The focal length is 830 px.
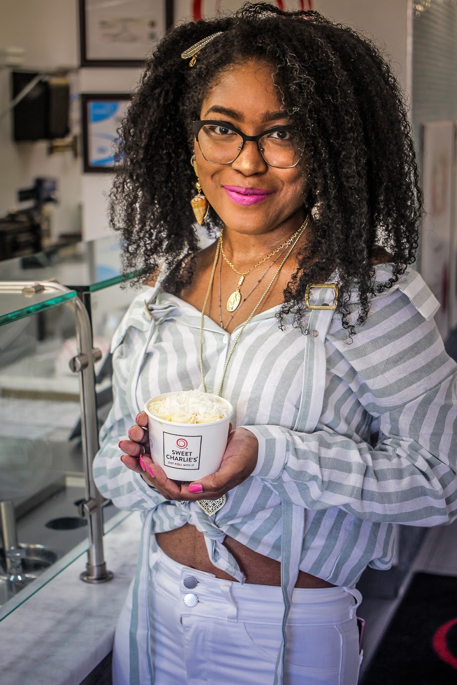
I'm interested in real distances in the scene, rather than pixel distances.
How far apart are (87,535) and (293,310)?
905mm

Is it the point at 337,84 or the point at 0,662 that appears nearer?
the point at 337,84

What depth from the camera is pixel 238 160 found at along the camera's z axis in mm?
1404

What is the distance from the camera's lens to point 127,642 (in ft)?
5.05

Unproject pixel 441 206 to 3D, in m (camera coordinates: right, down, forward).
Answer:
(0.92, -0.59, 3.58)

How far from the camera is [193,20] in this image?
5.63 feet

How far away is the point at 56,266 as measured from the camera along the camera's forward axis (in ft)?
7.38

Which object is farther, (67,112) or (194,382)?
(67,112)

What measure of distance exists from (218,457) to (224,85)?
650mm

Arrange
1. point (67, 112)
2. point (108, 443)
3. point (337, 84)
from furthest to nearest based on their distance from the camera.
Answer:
point (67, 112)
point (108, 443)
point (337, 84)

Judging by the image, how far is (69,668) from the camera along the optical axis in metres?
1.62

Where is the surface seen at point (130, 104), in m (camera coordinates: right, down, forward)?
(-0.20, -0.49, 1.71)

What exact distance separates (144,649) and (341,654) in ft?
1.19

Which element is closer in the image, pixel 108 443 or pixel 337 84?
pixel 337 84

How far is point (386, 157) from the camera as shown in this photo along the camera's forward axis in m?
1.43

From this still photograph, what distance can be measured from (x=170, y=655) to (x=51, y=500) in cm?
66

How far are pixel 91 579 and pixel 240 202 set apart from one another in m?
1.04

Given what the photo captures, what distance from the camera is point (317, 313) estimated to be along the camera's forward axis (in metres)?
1.41

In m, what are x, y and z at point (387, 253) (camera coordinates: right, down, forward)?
(0.29, -0.16, 1.48)

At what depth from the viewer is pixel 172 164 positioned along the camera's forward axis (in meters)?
1.70

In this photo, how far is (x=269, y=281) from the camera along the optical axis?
1.55 meters

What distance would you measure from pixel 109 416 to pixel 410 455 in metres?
0.62

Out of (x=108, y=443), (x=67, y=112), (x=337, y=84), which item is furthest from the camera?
(x=67, y=112)
